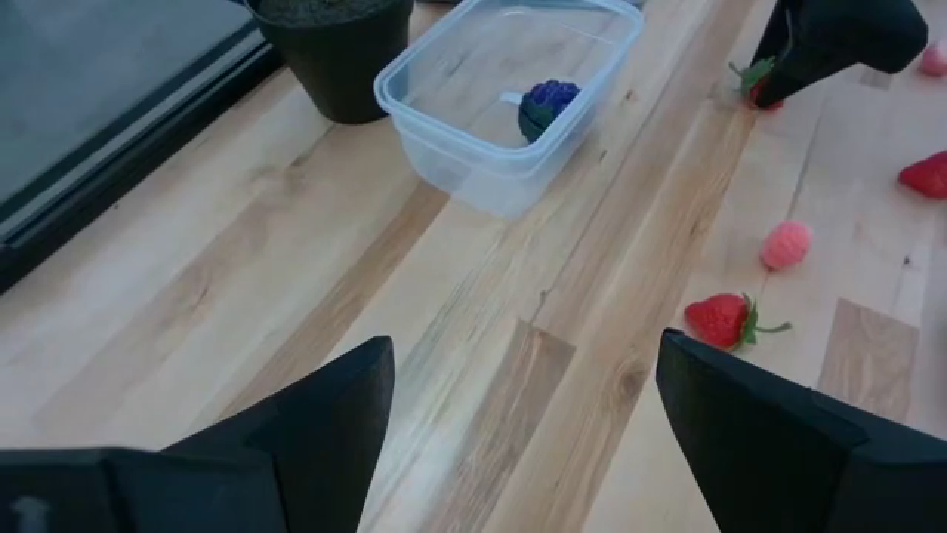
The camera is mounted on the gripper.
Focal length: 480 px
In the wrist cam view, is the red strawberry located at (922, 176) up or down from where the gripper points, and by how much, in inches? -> 0.1 inches up
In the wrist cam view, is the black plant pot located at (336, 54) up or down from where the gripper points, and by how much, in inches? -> 3.3 inches up
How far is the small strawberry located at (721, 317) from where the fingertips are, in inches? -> roughly 8.3 inches
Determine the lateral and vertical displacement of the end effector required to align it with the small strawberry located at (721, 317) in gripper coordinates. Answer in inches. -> 5.1 inches right, 2.5 inches down
